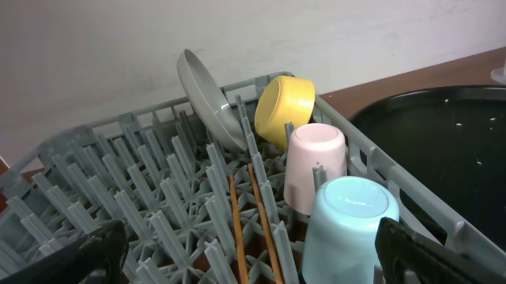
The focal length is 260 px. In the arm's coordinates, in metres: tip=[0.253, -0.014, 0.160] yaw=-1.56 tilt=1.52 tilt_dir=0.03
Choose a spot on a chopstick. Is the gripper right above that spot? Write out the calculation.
Chopstick: pixel (239, 241)
Going straight down, the gripper lands: below the picture
Gap right in the picture ≈ -0.047 m
Gap up in the picture ≈ 0.122 m
Picture right, in the arm's axes = (cos(yaw), sin(yaw)) = (cos(-1.56), sin(-1.56)) = (0.011, -1.000)
Picture up, in the arm's axes = (-sin(yaw), cos(yaw)) = (1.000, 0.011)
Move = gap right × picture right + gap up × picture up = -0.047 × (0.011, -1.000) + 0.122 × (1.000, 0.011) = (0.121, 0.048) m
Target = tip + move = (0.253, -0.014) + (0.121, 0.048) = (0.374, 0.034) m
Length of the move = √(0.121² + 0.048²) = 0.130 m
Lined up (within 0.02 m)? 0.130 ≥ 0.02, so no
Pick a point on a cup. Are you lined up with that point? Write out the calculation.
Cup: pixel (317, 149)
Going straight down, the gripper lands: below the picture
Gap right in the picture ≈ 0.050 m
Gap up in the picture ≈ 0.150 m
Picture right, in the arm's axes = (cos(yaw), sin(yaw)) = (cos(-1.56), sin(-1.56)) = (0.011, -1.000)
Picture up, in the arm's axes = (-sin(yaw), cos(yaw)) = (1.000, 0.011)
Move = gap right × picture right + gap up × picture up = 0.050 × (0.011, -1.000) + 0.150 × (1.000, 0.011) = (0.151, -0.048) m
Target = tip + move = (0.253, -0.014) + (0.151, -0.048) = (0.404, -0.062) m
Length of the move = √(0.151² + (-0.048)²) = 0.158 m
Lined up (within 0.02 m)? 0.158 ≥ 0.02, so no
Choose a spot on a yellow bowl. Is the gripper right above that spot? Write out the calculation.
Yellow bowl: pixel (287, 99)
Going straight down, the gripper lands: below the picture
Gap right in the picture ≈ 0.035 m
Gap up in the picture ≈ 0.272 m
Picture right, in the arm's axes = (cos(yaw), sin(yaw)) = (cos(-1.56), sin(-1.56)) = (0.011, -1.000)
Picture up, in the arm's axes = (-sin(yaw), cos(yaw)) = (1.000, 0.011)
Move = gap right × picture right + gap up × picture up = 0.035 × (0.011, -1.000) + 0.272 × (1.000, 0.011) = (0.272, -0.032) m
Target = tip + move = (0.253, -0.014) + (0.272, -0.032) = (0.525, -0.046) m
Length of the move = √(0.272² + (-0.032)²) = 0.274 m
Lined up (within 0.02 m)? 0.274 ≥ 0.02, so no
